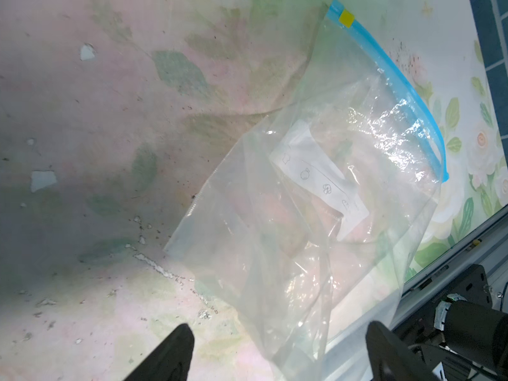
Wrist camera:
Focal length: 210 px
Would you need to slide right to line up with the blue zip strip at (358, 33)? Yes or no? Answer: yes
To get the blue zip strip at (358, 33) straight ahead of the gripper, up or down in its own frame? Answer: up
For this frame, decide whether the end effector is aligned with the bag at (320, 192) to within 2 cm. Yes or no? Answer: no
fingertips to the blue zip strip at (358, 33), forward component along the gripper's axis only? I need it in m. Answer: ~0.208 m
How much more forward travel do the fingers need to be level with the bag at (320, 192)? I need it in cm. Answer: ~14.2 cm
